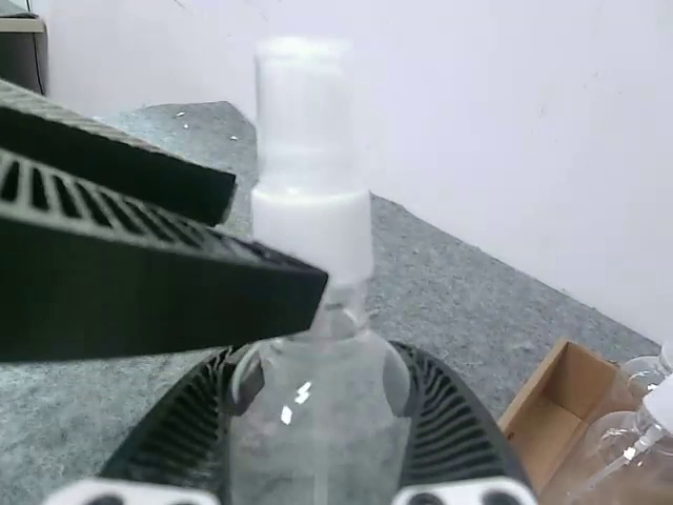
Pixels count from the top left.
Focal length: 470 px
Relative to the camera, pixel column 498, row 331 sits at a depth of 388 mm.
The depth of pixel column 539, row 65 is 422 mm.
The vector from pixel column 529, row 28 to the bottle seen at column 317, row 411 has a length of 422 mm.
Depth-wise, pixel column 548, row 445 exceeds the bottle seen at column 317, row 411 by 213 mm.
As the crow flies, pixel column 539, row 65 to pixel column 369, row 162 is 216 mm.
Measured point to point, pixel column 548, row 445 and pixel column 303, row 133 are 315 mm apart.
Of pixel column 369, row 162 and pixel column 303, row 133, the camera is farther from pixel column 369, row 162.
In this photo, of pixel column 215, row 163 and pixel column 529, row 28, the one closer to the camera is pixel column 529, row 28.
